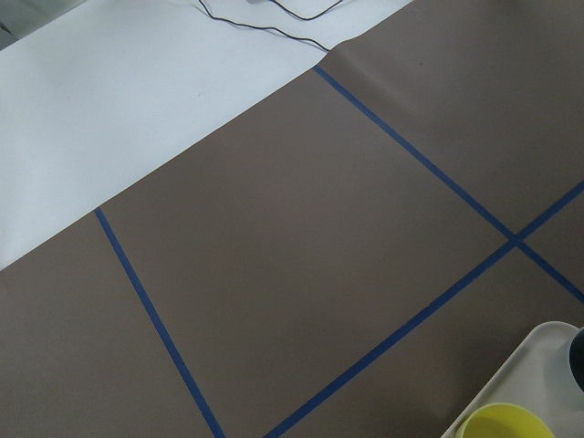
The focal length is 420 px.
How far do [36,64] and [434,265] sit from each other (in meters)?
0.976

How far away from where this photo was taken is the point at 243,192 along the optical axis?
590 mm

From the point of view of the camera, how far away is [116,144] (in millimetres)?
809

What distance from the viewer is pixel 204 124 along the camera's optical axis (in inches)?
31.33

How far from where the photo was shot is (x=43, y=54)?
978 mm

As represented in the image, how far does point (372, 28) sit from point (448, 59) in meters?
0.136

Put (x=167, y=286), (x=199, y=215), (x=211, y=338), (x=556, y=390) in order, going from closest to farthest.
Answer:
1. (x=556, y=390)
2. (x=211, y=338)
3. (x=167, y=286)
4. (x=199, y=215)

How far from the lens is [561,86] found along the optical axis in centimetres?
58.4

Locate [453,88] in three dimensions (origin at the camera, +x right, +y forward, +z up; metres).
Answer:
(0.233, 0.612, 0.193)

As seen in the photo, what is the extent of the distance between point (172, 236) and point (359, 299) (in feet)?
0.862

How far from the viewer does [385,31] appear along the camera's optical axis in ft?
2.245

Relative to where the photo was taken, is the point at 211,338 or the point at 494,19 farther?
the point at 494,19

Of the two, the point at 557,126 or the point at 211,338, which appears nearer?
the point at 211,338

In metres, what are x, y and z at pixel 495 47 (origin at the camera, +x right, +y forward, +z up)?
(0.304, 0.633, 0.260)

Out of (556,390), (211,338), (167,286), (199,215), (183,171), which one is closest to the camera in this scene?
(556,390)

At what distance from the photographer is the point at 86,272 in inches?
22.57

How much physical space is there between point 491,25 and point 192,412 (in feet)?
2.263

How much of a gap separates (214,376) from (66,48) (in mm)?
869

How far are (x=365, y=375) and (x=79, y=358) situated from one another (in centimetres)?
34.5

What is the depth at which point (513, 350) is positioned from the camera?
1.465 ft

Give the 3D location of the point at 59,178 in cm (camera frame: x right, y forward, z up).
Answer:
(-43.5, 79.3, 8.1)

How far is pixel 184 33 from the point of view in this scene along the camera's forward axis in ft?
3.049

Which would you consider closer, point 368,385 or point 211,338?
point 368,385
